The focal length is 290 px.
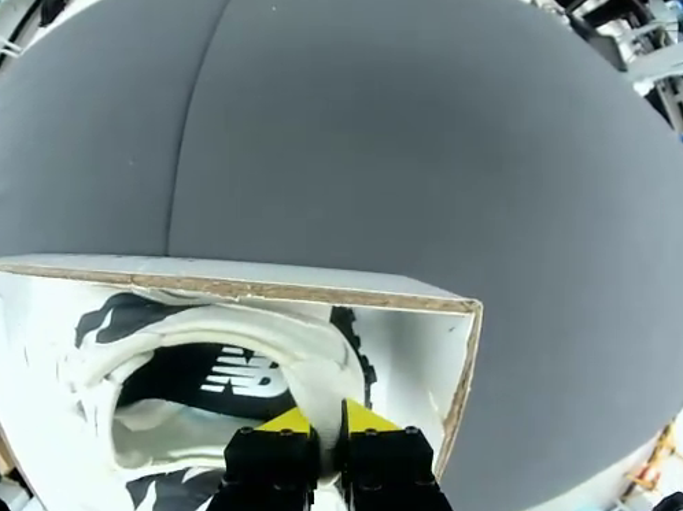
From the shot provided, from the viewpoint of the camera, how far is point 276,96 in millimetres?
192

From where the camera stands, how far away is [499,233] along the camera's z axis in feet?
0.68

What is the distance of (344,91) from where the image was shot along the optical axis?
0.20 metres

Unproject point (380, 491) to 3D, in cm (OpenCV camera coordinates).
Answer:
(1.2, 6.4, 6.0)

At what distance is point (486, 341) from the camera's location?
0.678 feet

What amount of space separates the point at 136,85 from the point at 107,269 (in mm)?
210

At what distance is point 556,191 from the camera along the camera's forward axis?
0.21 metres

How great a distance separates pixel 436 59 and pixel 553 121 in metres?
0.13

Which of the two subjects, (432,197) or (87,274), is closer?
(87,274)

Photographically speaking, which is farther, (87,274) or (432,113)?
(432,113)

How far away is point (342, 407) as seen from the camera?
0.345ft

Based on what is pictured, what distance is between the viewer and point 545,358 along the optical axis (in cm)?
21.3

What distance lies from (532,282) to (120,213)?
34.9 centimetres

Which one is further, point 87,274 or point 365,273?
point 365,273

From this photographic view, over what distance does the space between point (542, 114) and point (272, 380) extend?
321 millimetres

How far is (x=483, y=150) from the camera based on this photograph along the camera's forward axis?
204 millimetres

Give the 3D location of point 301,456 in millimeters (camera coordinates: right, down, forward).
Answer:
(-12, 61, 72)
